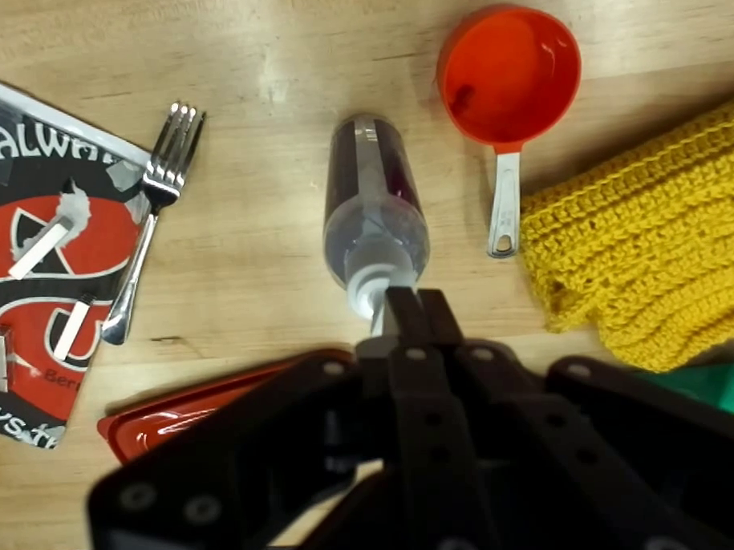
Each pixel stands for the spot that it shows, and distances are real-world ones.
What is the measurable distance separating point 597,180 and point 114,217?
312 mm

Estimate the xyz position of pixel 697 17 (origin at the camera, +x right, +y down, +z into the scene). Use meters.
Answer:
(0.183, -0.144, 0.347)

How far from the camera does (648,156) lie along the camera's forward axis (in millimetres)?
352

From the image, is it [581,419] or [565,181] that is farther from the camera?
[565,181]

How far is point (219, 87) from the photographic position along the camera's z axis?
14.14 inches

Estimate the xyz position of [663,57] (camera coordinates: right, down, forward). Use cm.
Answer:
(17.0, -12.6, 35.7)

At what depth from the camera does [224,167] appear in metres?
0.385

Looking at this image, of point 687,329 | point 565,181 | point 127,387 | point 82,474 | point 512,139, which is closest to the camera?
point 512,139

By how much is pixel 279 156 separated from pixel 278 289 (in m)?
0.103

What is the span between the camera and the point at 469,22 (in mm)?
333

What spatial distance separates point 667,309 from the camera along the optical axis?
410 millimetres

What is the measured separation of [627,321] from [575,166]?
0.359 feet

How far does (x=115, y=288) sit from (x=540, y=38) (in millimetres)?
328

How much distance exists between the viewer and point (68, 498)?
1.809 feet

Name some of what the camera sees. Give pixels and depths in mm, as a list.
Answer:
- yellow knitted cloth [680, 238]: 367 mm
- red measuring cup [508, 77]: 357 mm
- fork [151, 223]: 397 mm
- black-and-red sheet [38, 264]: 411 mm

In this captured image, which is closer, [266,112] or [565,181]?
[266,112]

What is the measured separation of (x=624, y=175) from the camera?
1.166 feet

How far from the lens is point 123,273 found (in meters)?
0.418
